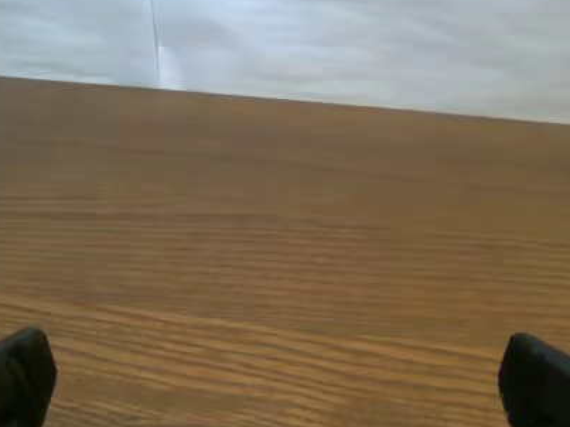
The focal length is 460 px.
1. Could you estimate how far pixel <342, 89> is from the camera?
~60.0cm
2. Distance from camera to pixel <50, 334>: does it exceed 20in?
Nope
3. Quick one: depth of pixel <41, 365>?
~9.3cm
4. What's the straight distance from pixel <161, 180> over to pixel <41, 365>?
~36.1cm
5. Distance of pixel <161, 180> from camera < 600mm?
Yep
